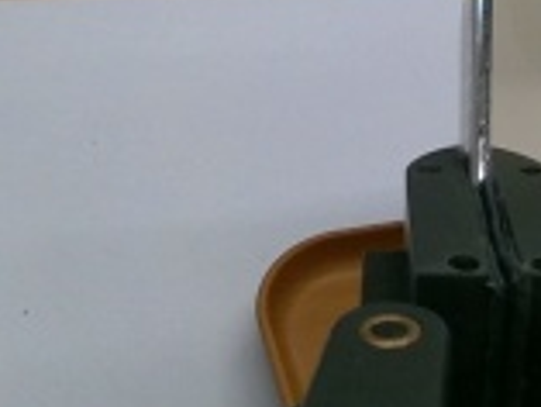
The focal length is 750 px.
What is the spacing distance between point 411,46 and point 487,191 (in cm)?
30.3

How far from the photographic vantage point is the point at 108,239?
0.263m

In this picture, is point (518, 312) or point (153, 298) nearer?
point (518, 312)

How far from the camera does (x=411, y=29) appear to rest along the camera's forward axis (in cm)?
40.2

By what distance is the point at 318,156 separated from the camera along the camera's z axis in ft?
0.996

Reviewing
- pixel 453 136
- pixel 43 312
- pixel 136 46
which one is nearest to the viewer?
pixel 43 312

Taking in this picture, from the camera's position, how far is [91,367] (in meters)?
0.221

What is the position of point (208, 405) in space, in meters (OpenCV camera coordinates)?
(-0.016, 0.055, 0.211)

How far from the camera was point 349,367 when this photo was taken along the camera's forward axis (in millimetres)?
67

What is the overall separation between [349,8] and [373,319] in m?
0.365

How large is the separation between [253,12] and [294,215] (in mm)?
171

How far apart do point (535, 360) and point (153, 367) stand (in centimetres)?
16.0

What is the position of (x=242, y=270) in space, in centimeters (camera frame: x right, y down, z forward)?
(-0.8, 2.2, 25.2)

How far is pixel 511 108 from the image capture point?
14.7cm

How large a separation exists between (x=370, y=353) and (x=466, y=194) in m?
0.035

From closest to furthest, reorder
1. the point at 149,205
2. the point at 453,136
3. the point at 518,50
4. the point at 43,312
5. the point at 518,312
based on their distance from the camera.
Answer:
the point at 518,312 < the point at 518,50 < the point at 43,312 < the point at 149,205 < the point at 453,136

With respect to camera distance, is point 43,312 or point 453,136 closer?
point 43,312

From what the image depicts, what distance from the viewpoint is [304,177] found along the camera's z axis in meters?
0.292

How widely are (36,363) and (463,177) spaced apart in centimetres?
15.9

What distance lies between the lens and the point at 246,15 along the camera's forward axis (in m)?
0.404

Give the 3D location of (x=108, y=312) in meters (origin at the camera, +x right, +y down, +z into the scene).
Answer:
(-0.047, 0.032, 0.238)

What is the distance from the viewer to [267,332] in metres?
0.213
